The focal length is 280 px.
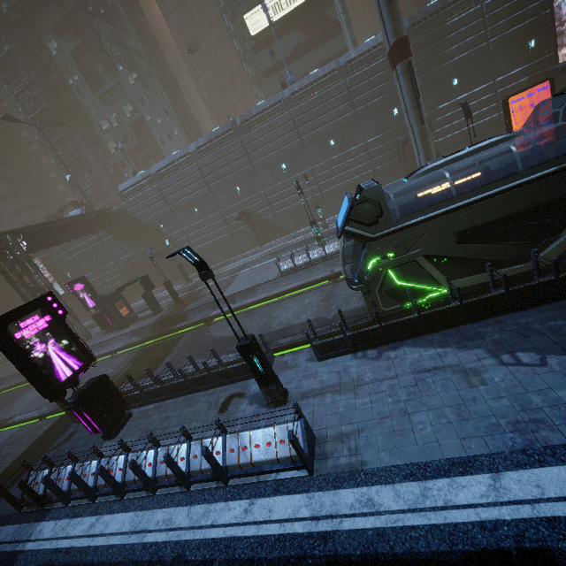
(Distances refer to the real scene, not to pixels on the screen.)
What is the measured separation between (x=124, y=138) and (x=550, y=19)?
5420 cm

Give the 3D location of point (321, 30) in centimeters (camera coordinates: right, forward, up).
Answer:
(484, 3559, 3176)

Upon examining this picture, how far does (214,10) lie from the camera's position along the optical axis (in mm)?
58250

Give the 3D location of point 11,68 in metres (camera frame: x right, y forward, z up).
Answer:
(-43.37, 45.28, 34.31)

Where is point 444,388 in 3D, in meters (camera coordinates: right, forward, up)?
(4.01, 7.02, -2.62)

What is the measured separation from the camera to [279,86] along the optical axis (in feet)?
126

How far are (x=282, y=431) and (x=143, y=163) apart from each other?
5501 cm

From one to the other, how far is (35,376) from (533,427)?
45.5 ft

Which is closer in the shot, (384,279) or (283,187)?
(384,279)

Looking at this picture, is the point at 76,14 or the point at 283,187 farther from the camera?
the point at 76,14

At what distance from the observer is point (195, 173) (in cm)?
3347

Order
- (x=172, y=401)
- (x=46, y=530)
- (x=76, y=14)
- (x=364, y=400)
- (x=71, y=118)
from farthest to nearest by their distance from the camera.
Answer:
(x=71, y=118) → (x=76, y=14) → (x=172, y=401) → (x=46, y=530) → (x=364, y=400)

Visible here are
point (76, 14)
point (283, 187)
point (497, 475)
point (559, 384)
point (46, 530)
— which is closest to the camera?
point (497, 475)

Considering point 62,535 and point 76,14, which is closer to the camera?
point 62,535

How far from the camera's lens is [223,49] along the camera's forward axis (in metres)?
61.5

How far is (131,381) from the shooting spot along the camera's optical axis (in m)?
13.3

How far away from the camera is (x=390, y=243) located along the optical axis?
372 inches

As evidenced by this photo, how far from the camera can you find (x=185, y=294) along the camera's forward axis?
2930cm

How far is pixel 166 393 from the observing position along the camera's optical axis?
1205 cm

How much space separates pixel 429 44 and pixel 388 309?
93.5ft

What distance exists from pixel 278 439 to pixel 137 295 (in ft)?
136

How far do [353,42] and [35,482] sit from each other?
39516mm

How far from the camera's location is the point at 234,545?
5.87 m
